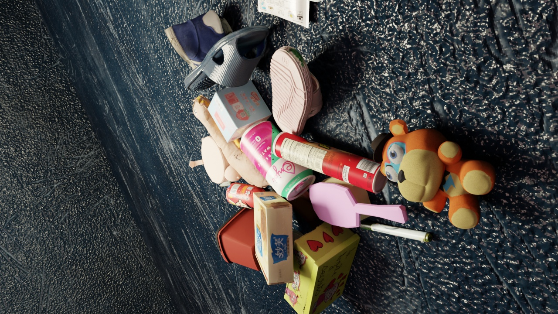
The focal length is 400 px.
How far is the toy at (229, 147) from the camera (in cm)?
93.6
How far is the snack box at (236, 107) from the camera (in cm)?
87.5
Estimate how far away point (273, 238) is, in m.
0.825
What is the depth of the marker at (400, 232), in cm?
69.5
